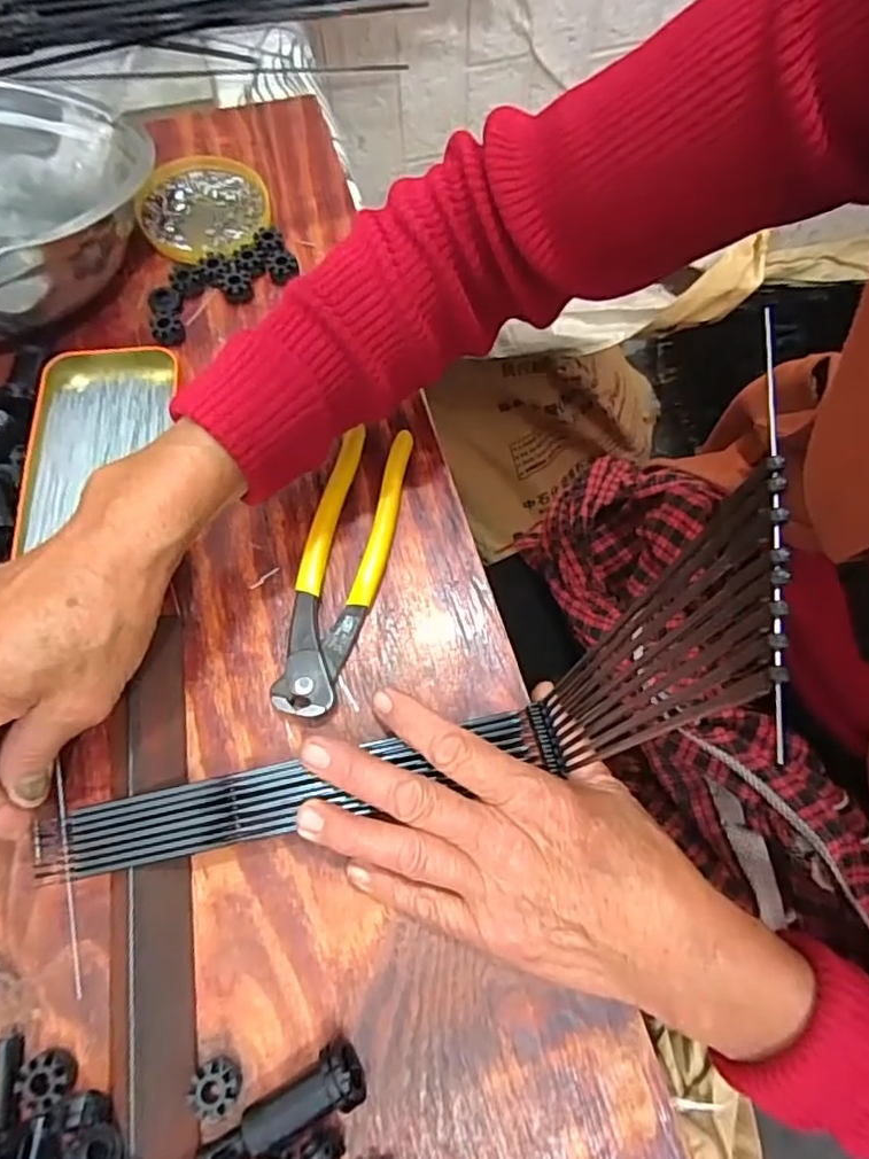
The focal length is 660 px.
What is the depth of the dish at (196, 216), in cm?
43.5
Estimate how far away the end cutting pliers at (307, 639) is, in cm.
34.3
